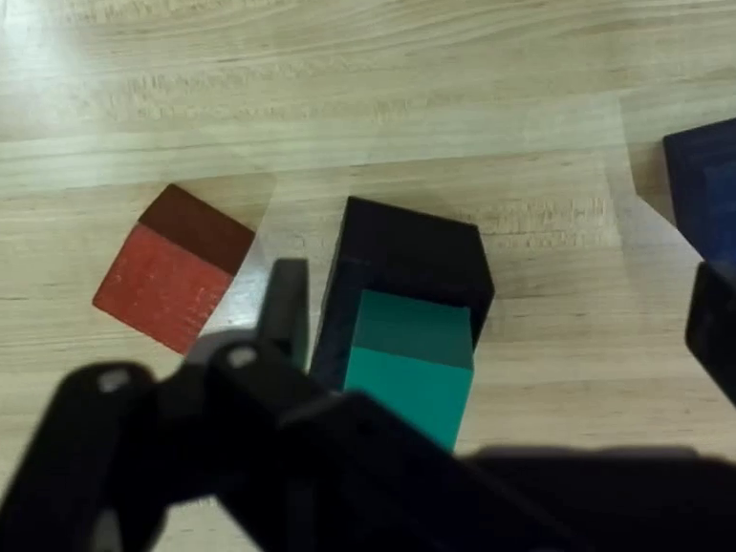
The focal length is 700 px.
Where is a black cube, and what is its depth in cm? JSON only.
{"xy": [415, 246], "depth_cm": 30.8}
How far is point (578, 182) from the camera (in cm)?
33.7
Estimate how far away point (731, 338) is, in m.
0.143
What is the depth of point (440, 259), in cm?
30.1
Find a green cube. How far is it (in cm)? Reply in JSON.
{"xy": [418, 375], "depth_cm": 24.7}
